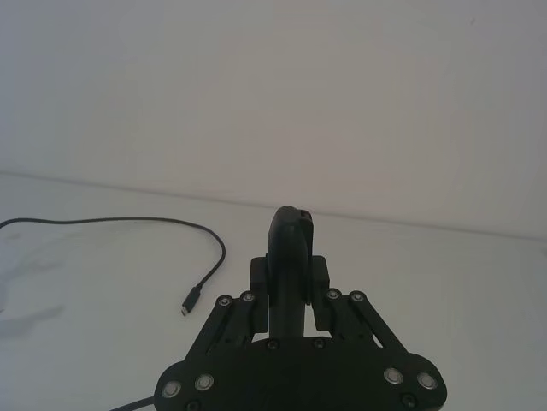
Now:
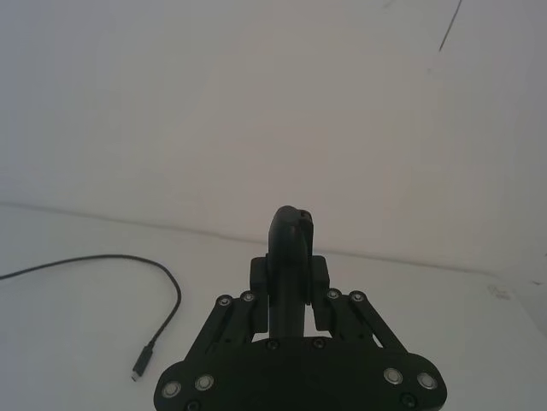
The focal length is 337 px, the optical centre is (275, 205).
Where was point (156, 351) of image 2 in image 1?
[203, 294]
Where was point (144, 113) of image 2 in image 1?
[191, 84]
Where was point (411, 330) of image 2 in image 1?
[457, 286]
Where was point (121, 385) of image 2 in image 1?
[171, 320]
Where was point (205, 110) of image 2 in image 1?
[247, 78]
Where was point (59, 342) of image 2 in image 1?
[114, 284]
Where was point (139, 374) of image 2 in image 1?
[188, 310]
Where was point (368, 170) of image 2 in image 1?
[408, 132]
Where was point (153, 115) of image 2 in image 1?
[198, 86]
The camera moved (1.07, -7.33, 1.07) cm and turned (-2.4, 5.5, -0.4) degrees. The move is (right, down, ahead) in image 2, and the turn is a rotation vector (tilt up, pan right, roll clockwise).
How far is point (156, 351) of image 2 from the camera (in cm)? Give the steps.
Same point in image 1: (203, 294)
Lens distortion: small
Without the rotation = (203, 294) rotated by (2.4, -5.5, 0.4) degrees = (169, 280)
Shift in y = 280 - 351 = -71 px
Pixels from centre = 280 - 205 = 75 px
Depth = (focal length * move down - pixels from centre * move ahead) / shift = (337 * (-7.33) - 75 * 1.07) / (-71) = (-2470.21 - 80.25) / (-71) = -2550.46 / (-71) = 35.9 cm
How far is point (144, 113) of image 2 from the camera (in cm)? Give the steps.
Same point in image 1: (191, 84)
Lens distortion: small
Without the rotation = (191, 84) rotated by (2.4, -5.5, 0.4) degrees = (155, 63)
Shift in y = 63 - 113 = -50 px
Pixels from centre = 63 - 205 = -142 px
Depth = (focal length * move down - pixels from centre * move ahead) / shift = (337 * (-7.33) - (-142) * 1.07) / (-50) = (-2470.21 - (-151.94)) / (-50) = -2318.27 / (-50) = 46.4 cm
